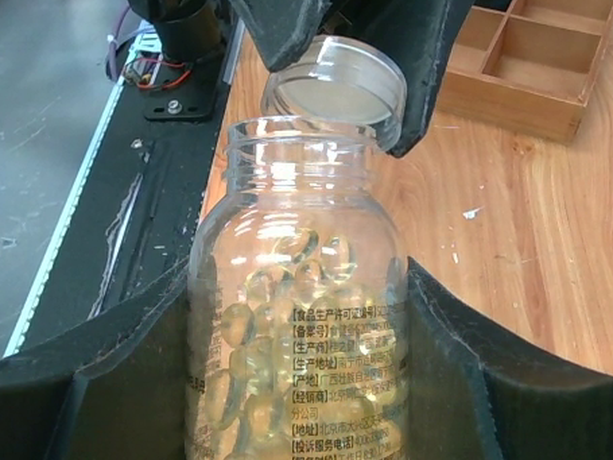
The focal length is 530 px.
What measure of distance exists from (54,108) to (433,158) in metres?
0.389

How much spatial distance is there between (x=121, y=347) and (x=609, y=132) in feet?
1.524

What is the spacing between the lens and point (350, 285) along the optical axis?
10.5cm

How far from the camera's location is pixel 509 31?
0.466 meters

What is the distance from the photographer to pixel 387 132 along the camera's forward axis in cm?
13.9

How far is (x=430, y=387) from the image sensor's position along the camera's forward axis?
0.094 meters

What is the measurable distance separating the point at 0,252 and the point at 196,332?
0.421 metres

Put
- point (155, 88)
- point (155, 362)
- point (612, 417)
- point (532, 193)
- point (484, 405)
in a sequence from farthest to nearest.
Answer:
point (155, 88), point (532, 193), point (155, 362), point (484, 405), point (612, 417)

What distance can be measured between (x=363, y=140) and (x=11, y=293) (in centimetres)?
41.7

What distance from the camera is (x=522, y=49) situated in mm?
475

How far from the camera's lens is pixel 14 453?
5.7 centimetres

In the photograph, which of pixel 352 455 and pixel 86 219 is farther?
pixel 86 219

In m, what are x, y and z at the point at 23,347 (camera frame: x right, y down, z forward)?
(-0.215, 0.089, 0.409)

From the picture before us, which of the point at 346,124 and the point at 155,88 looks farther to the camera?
the point at 155,88

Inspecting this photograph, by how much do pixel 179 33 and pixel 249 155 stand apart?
0.446 m

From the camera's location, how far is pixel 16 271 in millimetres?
446

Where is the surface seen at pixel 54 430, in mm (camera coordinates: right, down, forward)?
(-29, 23, 62)

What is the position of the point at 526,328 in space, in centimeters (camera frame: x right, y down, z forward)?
(15.2, 6.8, 36.1)

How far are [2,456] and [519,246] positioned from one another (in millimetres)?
388

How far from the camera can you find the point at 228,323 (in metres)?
0.105

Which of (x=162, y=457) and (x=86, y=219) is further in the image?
(x=86, y=219)

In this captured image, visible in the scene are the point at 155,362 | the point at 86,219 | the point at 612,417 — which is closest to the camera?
the point at 612,417

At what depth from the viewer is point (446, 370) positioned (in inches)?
3.25
